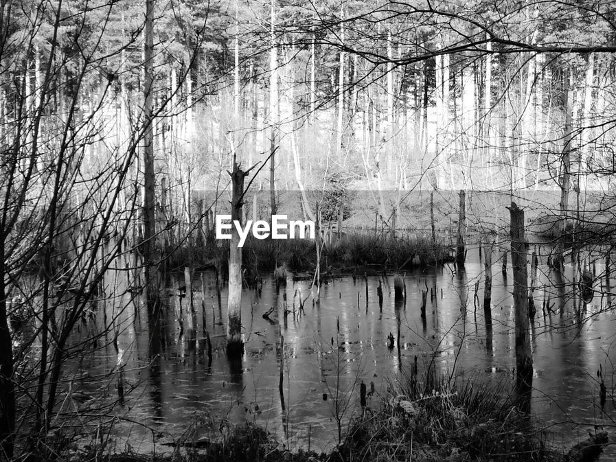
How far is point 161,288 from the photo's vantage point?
10.6 metres

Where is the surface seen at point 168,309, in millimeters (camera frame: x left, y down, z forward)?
(2984, 1693, 13920)

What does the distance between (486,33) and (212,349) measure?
27.3ft

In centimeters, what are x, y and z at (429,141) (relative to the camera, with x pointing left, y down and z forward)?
(-60, -44, 317)

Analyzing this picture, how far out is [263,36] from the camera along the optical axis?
2.92 metres

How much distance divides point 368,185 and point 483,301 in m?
17.9

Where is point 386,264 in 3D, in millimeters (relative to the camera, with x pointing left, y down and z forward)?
(-2407, 1033, 19750)

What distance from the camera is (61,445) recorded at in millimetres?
3509

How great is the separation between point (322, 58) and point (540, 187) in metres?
30.0

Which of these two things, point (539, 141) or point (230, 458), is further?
point (230, 458)

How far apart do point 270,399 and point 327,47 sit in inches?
241

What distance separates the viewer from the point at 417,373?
27.8 ft

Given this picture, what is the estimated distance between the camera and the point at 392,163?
112ft

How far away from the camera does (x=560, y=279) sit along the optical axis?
11.1ft

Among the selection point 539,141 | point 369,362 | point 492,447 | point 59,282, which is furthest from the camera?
point 369,362

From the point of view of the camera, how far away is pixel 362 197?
3117 cm

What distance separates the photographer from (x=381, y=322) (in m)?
12.7

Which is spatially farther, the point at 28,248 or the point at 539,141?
the point at 28,248

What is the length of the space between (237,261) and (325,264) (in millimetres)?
9268

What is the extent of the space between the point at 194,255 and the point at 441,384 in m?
12.9

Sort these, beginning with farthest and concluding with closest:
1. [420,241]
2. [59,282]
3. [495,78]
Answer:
[420,241] > [59,282] > [495,78]

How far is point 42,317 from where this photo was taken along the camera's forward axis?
3.38m

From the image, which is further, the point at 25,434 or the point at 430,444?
the point at 430,444
